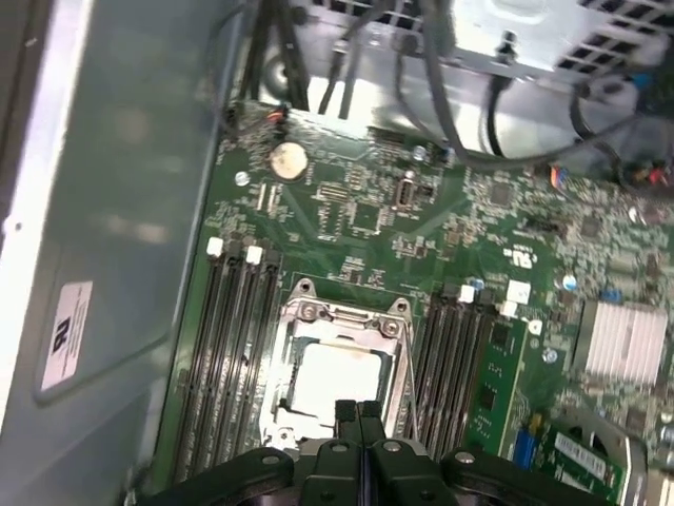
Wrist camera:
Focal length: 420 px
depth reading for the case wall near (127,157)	13.7cm.
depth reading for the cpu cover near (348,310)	23.1cm.
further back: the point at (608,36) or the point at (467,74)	The point at (467,74).
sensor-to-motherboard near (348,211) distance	23.6cm.
